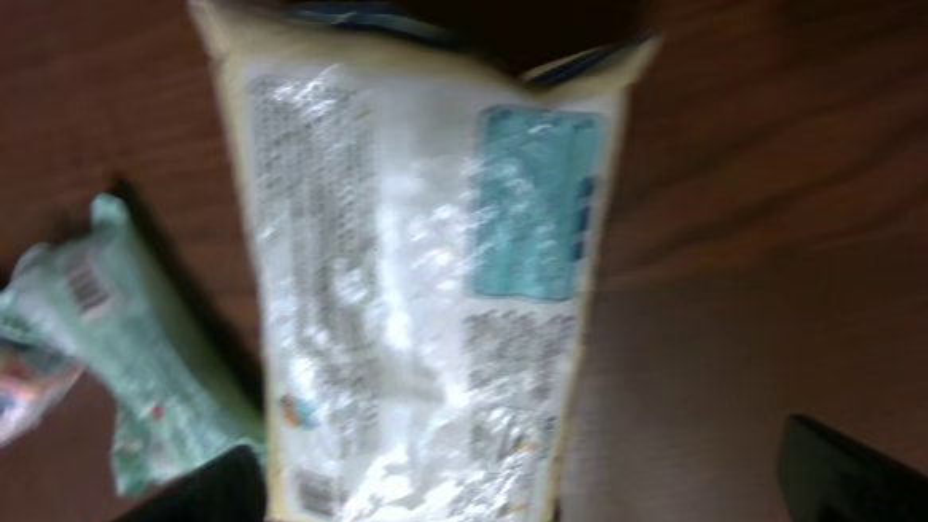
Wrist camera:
lateral correction for the teal packet seen at <93, 295>: Left
the teal packet seen at <93, 295> distance along gripper axis: 10.5 cm
